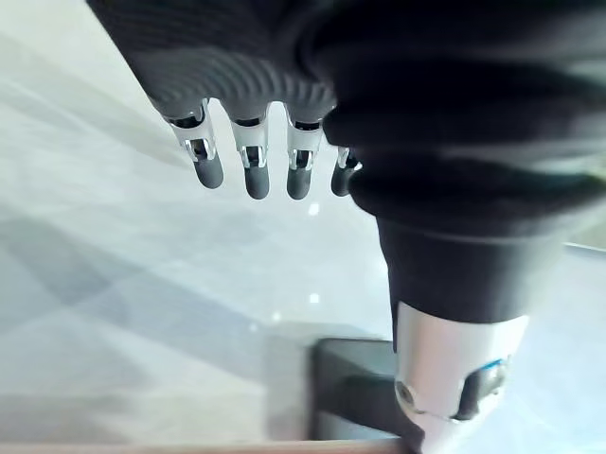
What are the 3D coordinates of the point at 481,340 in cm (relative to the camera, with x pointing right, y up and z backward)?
(3.9, -2.4, -6.5)

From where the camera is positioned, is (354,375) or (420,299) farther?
(354,375)

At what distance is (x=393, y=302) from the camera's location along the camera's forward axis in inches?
3.28

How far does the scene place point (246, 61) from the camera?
73 millimetres

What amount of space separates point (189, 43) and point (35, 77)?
135mm

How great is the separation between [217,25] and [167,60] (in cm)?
1.9

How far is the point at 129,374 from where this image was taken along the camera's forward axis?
0.122 metres

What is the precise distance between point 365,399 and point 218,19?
5.99 inches

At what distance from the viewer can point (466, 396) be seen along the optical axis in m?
0.074

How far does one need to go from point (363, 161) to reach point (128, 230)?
124 millimetres

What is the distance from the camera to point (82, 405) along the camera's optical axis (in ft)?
0.378

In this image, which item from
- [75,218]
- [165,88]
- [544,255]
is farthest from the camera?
[75,218]

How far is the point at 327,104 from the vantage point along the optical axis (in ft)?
0.259

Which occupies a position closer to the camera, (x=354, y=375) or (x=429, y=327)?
(x=429, y=327)

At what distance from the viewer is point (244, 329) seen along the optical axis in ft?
0.449

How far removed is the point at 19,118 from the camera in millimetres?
137

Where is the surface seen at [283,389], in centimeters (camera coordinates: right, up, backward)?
(-1.3, -7.1, -13.3)

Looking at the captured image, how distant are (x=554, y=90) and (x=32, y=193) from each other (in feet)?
0.616

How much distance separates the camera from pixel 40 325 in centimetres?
12.0

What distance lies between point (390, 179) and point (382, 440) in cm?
10.1

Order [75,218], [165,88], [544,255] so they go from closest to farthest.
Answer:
[544,255], [165,88], [75,218]

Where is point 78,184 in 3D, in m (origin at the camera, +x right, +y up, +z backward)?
(-0.111, 0.024, -0.136)
